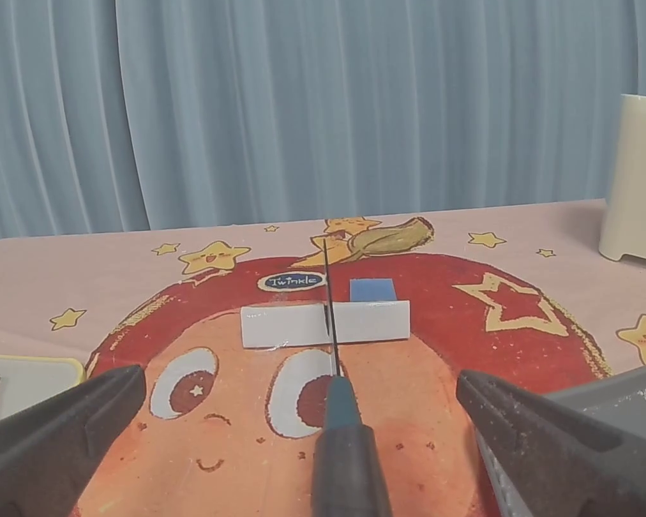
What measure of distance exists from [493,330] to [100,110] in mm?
1090

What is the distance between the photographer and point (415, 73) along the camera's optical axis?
76.9 cm

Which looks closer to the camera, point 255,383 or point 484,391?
point 484,391

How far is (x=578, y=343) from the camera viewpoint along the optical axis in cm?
19.7

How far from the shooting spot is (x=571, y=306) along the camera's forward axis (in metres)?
0.232

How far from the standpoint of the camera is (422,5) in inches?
27.30

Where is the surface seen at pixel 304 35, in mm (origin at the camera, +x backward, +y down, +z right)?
(-757, -589, -45)

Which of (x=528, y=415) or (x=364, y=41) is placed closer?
(x=528, y=415)

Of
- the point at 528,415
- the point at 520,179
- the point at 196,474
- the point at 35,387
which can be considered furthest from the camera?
the point at 520,179

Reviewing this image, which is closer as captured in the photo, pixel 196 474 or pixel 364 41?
pixel 196 474

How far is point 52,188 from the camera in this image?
0.964 m

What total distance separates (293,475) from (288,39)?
0.912m

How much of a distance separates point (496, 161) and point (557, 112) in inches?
9.86

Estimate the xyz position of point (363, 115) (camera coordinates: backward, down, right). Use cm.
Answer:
(-83.4, -38.1, 11.2)

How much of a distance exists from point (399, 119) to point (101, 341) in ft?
2.750

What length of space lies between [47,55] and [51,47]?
5.5cm

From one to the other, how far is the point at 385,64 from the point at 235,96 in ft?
1.416

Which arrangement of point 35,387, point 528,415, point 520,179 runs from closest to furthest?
point 528,415 → point 35,387 → point 520,179

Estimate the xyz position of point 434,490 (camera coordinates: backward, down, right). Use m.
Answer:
(-0.134, 0.107, 0.051)

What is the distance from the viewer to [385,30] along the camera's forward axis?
73.3 centimetres

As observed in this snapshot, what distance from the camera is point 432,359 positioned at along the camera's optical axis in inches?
8.24

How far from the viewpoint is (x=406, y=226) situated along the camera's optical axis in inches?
16.02

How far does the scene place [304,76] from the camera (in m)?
0.806
